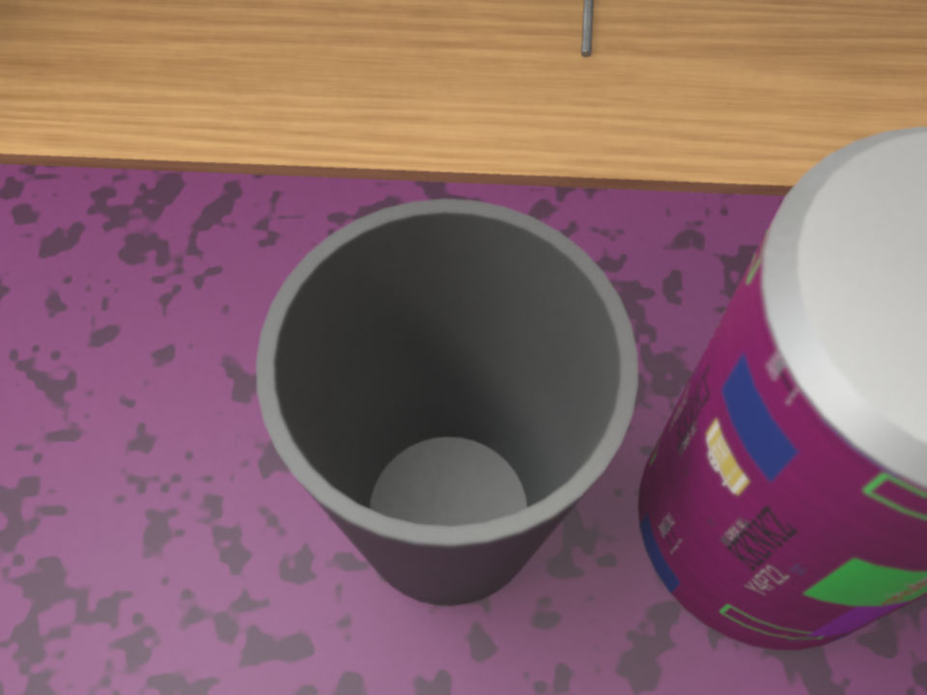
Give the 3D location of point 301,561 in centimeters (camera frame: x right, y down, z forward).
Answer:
(-4.1, 5.4, 25.2)

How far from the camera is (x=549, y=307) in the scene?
7.78 inches

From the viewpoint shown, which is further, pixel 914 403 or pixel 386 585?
pixel 386 585

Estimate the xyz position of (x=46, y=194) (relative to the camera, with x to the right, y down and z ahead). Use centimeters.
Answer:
(-12.5, -4.6, 30.0)

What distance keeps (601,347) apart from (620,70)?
0.160 metres

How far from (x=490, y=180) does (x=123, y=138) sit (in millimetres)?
112

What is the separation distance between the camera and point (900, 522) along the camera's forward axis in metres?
0.151

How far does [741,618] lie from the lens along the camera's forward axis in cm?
22.4

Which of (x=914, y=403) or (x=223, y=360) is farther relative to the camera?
(x=223, y=360)

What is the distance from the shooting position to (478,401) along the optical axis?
0.801 feet

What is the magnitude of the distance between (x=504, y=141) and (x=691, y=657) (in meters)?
0.157

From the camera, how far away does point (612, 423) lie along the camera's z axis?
0.168 meters

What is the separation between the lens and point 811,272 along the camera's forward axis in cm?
14.9

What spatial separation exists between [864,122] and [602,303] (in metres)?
0.174

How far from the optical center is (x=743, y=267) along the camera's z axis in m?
0.291

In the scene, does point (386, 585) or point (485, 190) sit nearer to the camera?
point (386, 585)

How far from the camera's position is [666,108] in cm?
31.0

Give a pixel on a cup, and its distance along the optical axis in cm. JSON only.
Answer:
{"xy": [447, 388], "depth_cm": 24.1}
